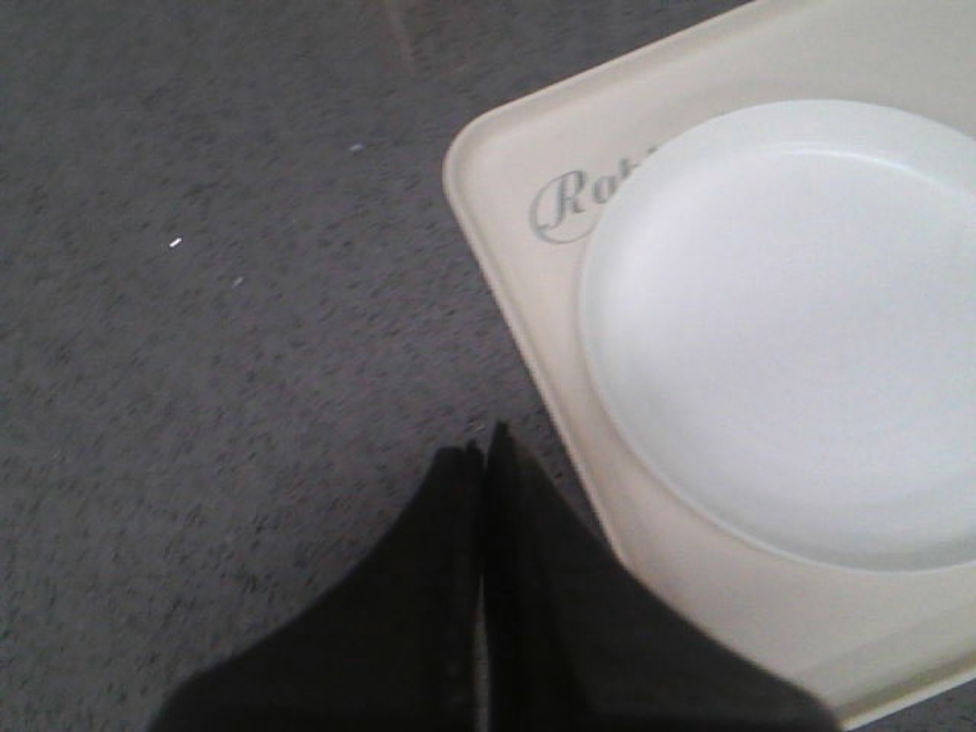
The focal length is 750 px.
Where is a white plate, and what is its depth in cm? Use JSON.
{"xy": [778, 288], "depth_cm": 29.7}
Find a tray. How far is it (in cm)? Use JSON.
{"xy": [879, 641], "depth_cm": 24.8}
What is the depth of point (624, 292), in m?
0.30
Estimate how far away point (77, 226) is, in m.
0.35
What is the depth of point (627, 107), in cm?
33.6
